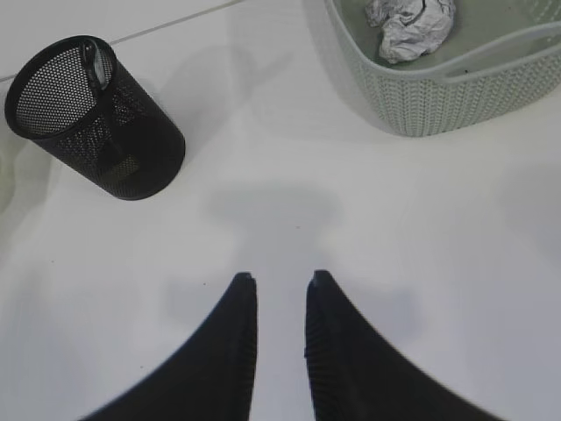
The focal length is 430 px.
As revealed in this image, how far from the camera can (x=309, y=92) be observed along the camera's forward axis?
35.5cm

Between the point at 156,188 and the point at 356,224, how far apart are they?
0.535ft

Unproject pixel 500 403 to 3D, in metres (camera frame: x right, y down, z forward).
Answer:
(0.118, 0.113, 0.234)

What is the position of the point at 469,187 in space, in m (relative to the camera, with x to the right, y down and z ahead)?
(0.124, -0.004, 0.287)

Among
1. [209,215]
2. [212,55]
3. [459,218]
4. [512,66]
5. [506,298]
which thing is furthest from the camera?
[212,55]

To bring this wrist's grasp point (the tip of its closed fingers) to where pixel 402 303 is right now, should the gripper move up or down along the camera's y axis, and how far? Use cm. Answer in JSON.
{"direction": "down", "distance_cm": 4.3}

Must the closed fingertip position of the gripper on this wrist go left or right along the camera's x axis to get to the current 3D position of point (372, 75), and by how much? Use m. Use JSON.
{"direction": "right", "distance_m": 0.052}

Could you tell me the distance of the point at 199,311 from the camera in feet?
1.00

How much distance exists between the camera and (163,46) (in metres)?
0.43

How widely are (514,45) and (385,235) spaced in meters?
0.13

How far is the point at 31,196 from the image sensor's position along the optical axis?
394 mm

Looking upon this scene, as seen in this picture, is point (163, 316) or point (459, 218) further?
point (163, 316)

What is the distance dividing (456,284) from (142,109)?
0.24 meters

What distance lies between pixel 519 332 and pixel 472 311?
0.085 ft

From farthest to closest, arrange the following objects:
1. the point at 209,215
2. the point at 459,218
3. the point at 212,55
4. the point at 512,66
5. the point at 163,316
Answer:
the point at 212,55
the point at 209,215
the point at 163,316
the point at 459,218
the point at 512,66

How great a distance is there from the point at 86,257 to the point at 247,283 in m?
0.29

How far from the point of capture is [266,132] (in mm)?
350

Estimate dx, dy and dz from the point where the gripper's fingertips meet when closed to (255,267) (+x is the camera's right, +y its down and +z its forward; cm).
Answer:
(-1.7, 2.7, 18.5)

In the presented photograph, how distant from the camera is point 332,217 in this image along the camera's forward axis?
30.4 centimetres

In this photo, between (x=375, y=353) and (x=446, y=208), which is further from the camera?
(x=446, y=208)

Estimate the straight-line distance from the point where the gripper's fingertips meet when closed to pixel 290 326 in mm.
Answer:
173

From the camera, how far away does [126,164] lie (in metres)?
0.31

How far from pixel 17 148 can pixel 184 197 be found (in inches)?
7.80

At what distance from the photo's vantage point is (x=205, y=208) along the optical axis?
33.8 cm

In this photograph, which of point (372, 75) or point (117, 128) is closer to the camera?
point (372, 75)

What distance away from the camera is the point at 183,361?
75 millimetres

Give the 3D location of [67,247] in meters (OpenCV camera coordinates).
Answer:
(-0.178, 0.045, 0.360)
